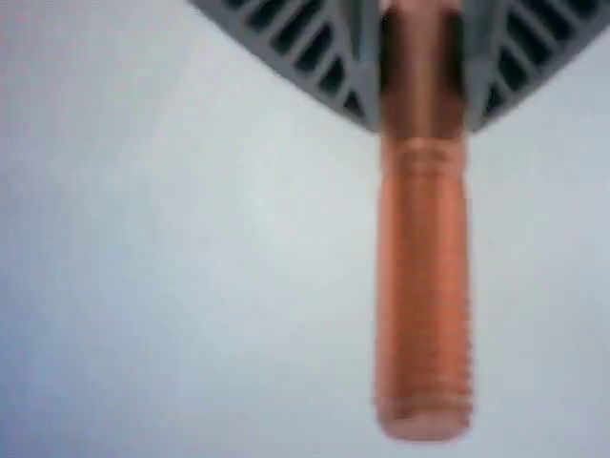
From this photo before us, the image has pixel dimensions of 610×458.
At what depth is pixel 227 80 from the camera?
0.519ft

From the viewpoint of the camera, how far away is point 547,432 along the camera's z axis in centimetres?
17.6

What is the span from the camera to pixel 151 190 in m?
0.179

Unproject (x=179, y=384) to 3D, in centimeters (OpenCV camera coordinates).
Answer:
(-5.6, 7.8, 21.1)

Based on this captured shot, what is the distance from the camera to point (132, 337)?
206 mm

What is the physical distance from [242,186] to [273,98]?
0.117ft

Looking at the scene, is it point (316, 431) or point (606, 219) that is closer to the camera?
point (606, 219)

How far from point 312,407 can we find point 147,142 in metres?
0.136

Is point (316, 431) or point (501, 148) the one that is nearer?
point (501, 148)

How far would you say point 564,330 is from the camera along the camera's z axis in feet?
0.527

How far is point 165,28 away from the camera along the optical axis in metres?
0.156

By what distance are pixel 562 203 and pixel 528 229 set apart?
1.3cm

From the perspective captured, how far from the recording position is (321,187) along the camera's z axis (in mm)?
163

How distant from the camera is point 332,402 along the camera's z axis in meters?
0.195

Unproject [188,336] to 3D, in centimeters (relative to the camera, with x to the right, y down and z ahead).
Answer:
(-4.9, 5.2, 20.0)
